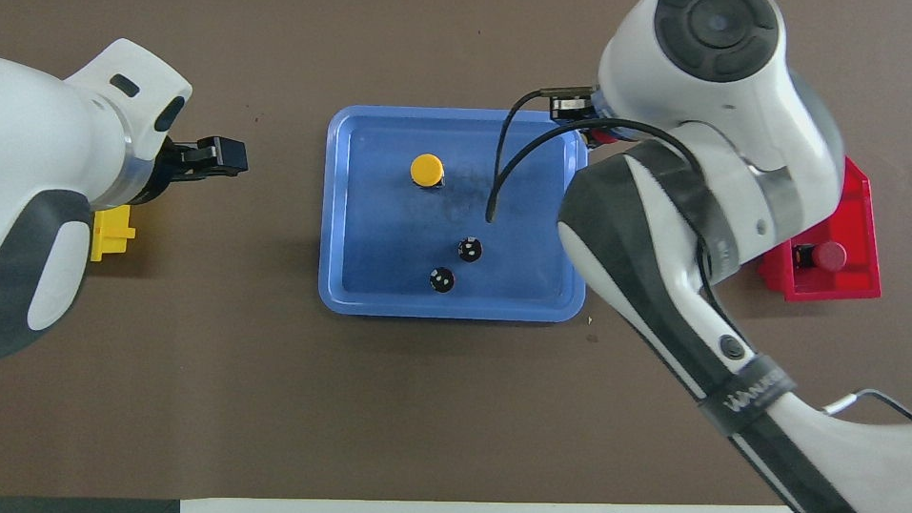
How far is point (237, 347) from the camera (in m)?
0.834
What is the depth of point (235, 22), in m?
0.882
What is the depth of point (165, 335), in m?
0.828
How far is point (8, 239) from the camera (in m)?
0.362
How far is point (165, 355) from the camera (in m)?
0.818
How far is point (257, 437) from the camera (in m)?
0.817
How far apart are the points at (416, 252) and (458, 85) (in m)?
0.229
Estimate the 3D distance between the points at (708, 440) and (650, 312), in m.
0.549
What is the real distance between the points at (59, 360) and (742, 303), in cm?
87.5
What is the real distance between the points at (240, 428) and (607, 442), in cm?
46.0
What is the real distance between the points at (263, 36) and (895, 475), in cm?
81.7
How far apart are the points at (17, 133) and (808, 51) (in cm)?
88.6
